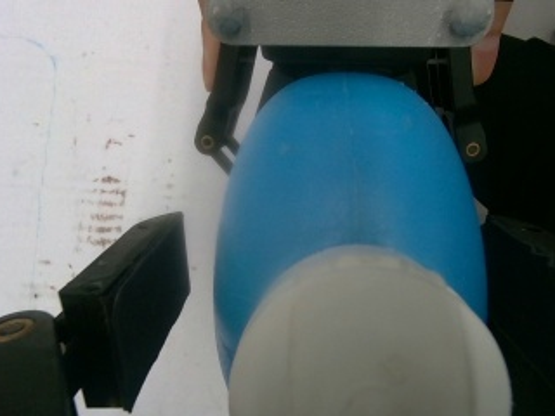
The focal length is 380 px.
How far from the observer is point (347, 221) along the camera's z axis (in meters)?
0.066

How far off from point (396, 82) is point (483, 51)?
0.193ft

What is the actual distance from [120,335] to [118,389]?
13 mm

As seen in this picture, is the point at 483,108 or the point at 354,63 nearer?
the point at 354,63

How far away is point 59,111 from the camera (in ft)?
1.138

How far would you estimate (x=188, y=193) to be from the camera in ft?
1.113

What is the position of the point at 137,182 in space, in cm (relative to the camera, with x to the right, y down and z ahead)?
(-12.4, -2.3, 34.2)

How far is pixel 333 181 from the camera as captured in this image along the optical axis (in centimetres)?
6.0

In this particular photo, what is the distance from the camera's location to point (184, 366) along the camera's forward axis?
339 millimetres

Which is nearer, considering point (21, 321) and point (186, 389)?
point (21, 321)

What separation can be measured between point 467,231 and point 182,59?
1.059ft

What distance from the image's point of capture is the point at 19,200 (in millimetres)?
349

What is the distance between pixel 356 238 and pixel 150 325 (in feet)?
0.209

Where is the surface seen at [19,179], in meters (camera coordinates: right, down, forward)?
(-0.233, -0.026, 0.349)

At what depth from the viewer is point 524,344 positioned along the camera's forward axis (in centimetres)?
8.7

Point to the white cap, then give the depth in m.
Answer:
[368,342], 0.048 m

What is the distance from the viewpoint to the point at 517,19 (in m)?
0.911

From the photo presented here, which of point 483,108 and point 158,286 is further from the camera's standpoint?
point 483,108
